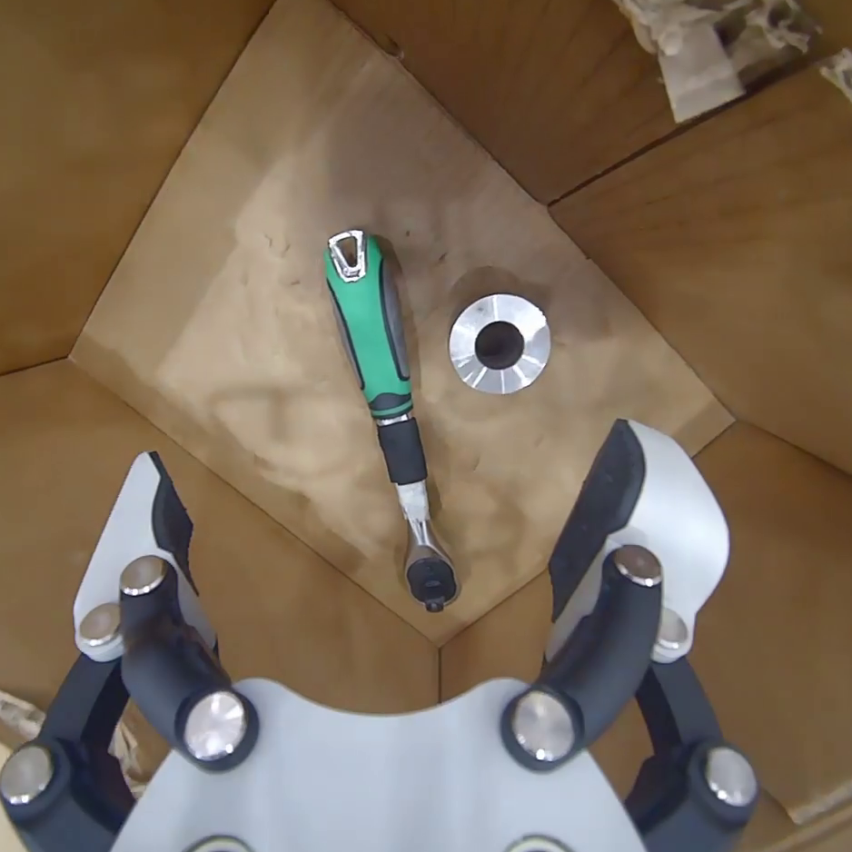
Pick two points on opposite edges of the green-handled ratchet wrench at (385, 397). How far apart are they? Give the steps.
Actual span ≈ 20.1 cm
Opposite edges: (350, 230), (431, 611)
Span in the image = √((431 − 350)² + (611 − 230)²) = 390 px
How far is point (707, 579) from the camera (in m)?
0.08
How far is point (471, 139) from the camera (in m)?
0.18
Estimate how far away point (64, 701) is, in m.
0.07
